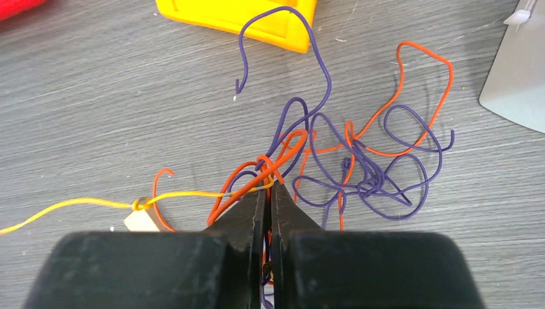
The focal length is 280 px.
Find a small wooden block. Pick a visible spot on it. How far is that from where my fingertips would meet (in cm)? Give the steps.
Where the fingertips would meet: at (268, 187), depth: about 14.9 cm
Small wooden block: at (142, 221), depth: about 24.2 cm
Ahead = object depth - fingertip depth = 24.2 - 14.9 = 9.3 cm
Right of the fingertips: about -11.2 cm
Down from the fingertips: about 4.1 cm
Total distance = sqrt(ahead^2 + right^2 + down^2) = sqrt(9.3^2 + (-11.2)^2 + 4.1^2) = 15.1 cm
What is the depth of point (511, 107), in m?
0.176
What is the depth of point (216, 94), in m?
0.238
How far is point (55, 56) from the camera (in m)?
0.273
